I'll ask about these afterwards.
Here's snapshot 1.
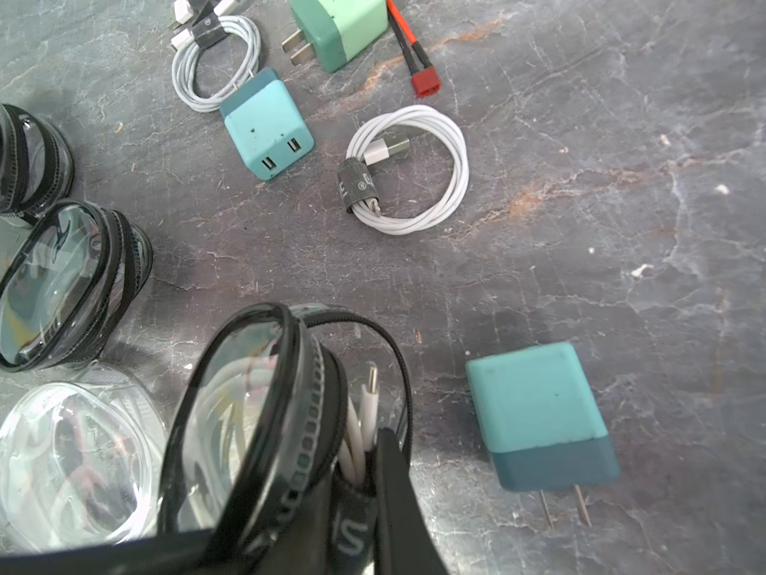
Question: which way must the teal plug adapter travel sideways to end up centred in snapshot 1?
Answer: right

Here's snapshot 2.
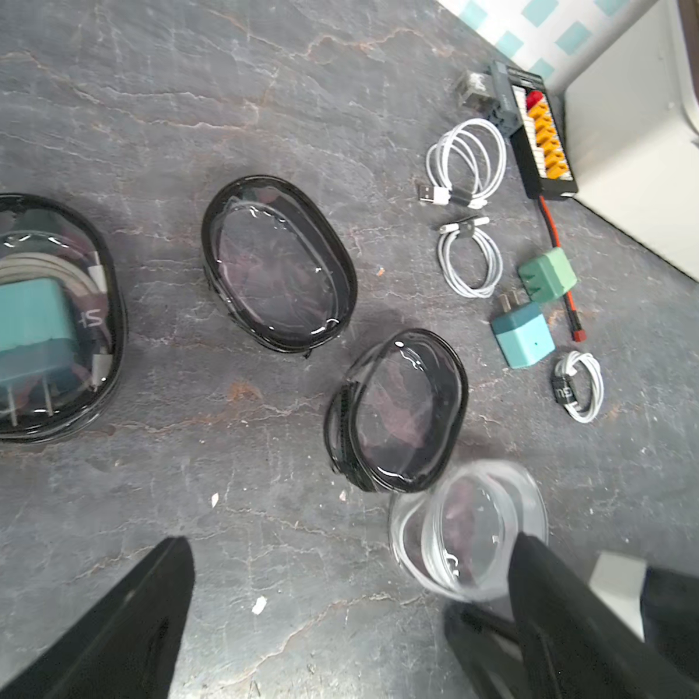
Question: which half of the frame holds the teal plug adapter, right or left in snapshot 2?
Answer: right

